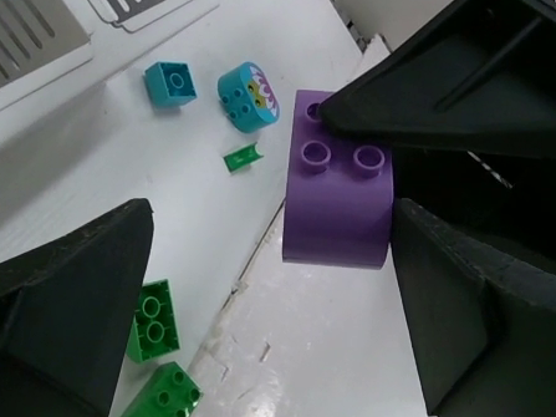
(1) If this photo were flipped left-to-right, would the purple lego brick at x=338, y=197 appear to the right or left of the green brick at x=153, y=331?
Solution: Left
(2) Stretching a string straight from the camera to each, which of the green brick at x=153, y=331 or the purple lego brick at x=338, y=197 needs less string?
Solution: The purple lego brick
(3) Bucketing x into two bins where bin 0 is the right half, which does the green brick at x=153, y=331 fall in, column 0 or column 1?
Solution: Column 1
(4) If you set aside whichever of the green brick at x=153, y=331 and the purple lego brick at x=338, y=197 is farther from the camera, is the green brick at x=153, y=331 what remains?
Solution: No
(5) If this image loads line by line from the bottom up, which of the purple lego brick at x=338, y=197 or the green brick at x=153, y=331 appears on screen first?
Solution: The green brick
